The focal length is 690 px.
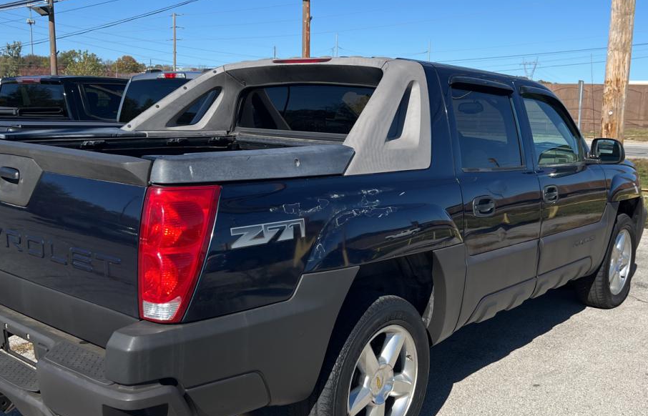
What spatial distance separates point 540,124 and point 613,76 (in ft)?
17.4

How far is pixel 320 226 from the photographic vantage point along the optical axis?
277 centimetres

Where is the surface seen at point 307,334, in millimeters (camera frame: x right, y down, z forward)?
(-67, 506, 2739)

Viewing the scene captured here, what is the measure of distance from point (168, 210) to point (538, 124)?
3042 millimetres

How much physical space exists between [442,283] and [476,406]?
89 cm

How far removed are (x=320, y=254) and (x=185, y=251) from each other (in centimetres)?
60

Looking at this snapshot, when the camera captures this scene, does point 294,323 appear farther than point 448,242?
No

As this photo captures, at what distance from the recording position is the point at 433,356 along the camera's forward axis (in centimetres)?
467

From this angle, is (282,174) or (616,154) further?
(616,154)

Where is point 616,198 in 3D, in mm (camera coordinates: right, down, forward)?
(2317, -76, 5404)

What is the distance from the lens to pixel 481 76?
13.5ft

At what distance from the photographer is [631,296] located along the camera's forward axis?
6268 mm

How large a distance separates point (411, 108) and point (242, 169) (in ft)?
4.26

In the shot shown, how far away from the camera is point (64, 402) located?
2.44m

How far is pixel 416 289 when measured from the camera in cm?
359

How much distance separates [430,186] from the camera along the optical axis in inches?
133

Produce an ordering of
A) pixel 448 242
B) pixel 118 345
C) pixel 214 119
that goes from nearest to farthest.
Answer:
pixel 118 345
pixel 448 242
pixel 214 119

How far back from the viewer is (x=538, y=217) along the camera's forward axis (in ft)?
14.0

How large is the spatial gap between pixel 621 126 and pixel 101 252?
28.0 ft

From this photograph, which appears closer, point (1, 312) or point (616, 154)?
point (1, 312)

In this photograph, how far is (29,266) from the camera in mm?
2862

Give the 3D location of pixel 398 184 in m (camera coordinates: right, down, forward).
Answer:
(0.35, -0.11, 3.22)

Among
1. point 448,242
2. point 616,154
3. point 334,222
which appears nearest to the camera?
point 334,222
